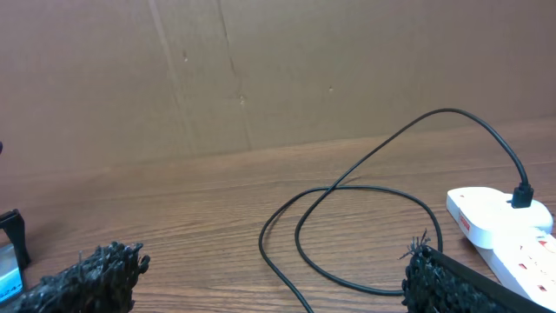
required lateral move for the white power strip at column 506, row 230: right
sensor-to-white power strip at column 506, row 230 distance: 259 millimetres
